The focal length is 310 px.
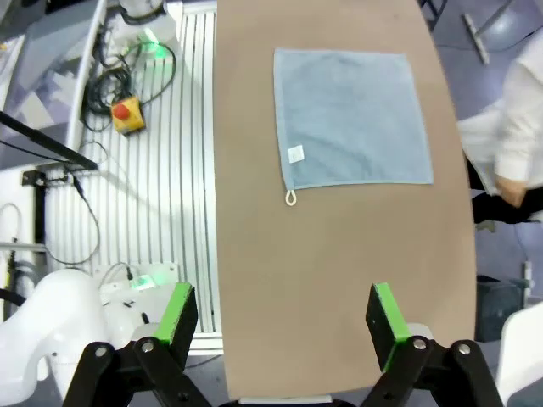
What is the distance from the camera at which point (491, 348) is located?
1.45 metres

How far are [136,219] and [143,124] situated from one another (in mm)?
252

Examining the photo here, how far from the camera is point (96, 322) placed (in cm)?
35.2

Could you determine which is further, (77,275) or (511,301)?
(511,301)

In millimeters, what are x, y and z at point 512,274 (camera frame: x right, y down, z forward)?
(1561, 418, 1533)

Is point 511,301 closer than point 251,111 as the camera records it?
No

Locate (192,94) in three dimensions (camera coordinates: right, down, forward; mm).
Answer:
(-224, -320, 792)

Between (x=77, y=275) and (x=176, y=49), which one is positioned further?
(x=176, y=49)

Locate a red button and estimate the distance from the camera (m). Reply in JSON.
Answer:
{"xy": [125, 114], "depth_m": 0.699}

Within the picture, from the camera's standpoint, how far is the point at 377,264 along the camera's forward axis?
0.61 meters

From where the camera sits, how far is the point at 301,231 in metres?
0.61

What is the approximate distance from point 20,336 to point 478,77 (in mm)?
2545

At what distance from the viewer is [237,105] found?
64.4 cm

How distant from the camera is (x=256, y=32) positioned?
0.67 metres

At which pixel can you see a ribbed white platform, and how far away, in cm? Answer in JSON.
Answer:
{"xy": [191, 127], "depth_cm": 77.9}

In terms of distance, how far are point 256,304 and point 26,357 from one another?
0.43m

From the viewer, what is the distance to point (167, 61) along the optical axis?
0.80 m

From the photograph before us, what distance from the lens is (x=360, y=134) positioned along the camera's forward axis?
647 mm

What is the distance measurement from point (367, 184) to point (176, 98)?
0.56 metres
